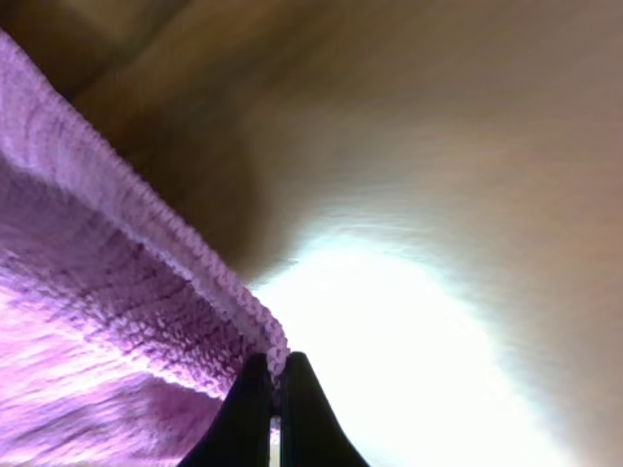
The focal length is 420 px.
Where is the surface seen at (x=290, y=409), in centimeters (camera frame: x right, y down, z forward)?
(-0.4, 2.8, 6.8)

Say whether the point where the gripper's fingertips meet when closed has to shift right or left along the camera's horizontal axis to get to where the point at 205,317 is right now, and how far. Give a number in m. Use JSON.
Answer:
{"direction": "left", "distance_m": 0.023}

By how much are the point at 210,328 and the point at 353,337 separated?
0.150 feet

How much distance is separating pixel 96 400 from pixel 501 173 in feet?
0.50

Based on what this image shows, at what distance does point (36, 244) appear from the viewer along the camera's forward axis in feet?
0.40

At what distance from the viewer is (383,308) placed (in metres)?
0.13

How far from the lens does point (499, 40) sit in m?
0.10

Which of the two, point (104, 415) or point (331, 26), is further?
point (104, 415)

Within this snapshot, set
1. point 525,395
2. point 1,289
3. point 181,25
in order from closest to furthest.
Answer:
point 181,25 < point 1,289 < point 525,395

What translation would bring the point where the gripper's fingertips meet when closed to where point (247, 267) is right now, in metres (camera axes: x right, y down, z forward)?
(-0.011, -0.024, 0.034)

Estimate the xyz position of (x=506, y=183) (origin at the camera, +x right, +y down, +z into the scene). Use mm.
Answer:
(53, -14, 119)

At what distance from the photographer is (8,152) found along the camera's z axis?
0.12 m

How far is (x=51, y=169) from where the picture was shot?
11.6 cm

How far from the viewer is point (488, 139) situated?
0.375 feet

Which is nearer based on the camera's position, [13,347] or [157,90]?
[157,90]

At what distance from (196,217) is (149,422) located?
0.272ft

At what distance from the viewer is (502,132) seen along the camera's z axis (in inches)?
4.48

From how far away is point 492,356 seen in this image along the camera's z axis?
0.14m

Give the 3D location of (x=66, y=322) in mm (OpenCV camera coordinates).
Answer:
(-79, 29, 130)

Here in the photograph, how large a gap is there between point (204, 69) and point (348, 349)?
0.10 meters

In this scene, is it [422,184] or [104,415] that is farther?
[104,415]

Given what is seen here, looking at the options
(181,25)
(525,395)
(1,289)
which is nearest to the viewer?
(181,25)

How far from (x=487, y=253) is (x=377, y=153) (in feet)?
0.15

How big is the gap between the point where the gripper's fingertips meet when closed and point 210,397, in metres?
0.06

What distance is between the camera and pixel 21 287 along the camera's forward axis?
124 mm

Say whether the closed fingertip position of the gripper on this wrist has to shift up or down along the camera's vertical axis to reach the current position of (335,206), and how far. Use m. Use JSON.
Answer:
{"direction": "up", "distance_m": 0.042}

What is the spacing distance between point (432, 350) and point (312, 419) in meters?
0.09
